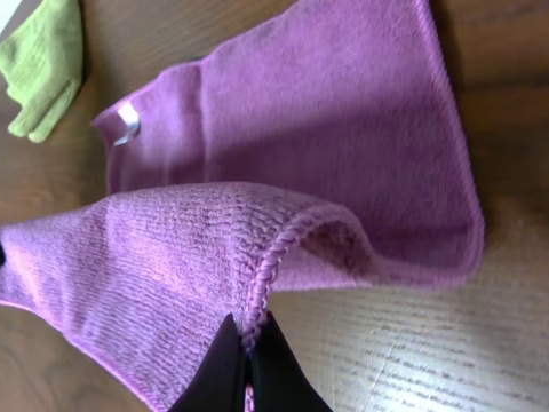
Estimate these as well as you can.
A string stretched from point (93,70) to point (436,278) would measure 379 mm.
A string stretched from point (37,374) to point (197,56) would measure 471 mm.
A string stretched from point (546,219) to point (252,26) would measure 175 mm.
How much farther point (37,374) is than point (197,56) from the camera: 212 mm.
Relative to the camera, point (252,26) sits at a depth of 219 mm.
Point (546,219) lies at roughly 128 mm from the camera.
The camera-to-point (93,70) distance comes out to 373 mm.
